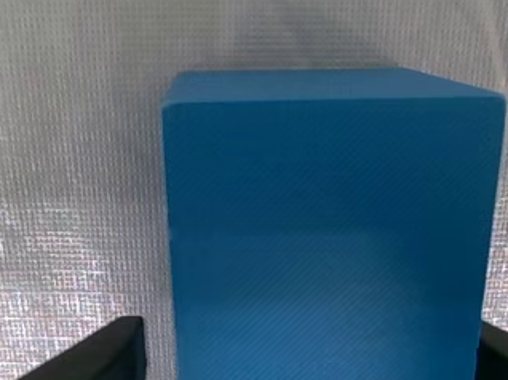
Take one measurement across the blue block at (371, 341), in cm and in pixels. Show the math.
True span ≈ 4.0 cm
Edge pixels: (176, 345), (478, 340)
Apparent span = sqrt((478 - 176)^2 + (345 - 340)^2) = 302 px
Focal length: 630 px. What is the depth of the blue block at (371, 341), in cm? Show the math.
Distance from the camera = focal length * true span / apparent span = 630 * 4.0 / 302 = 8.3 cm
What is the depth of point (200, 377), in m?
0.083
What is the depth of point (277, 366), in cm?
8.2
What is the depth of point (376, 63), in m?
0.109
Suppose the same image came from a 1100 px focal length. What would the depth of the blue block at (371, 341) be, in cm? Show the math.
Distance from the camera = focal length * true span / apparent span = 1100 * 4.0 / 302 = 14.6 cm
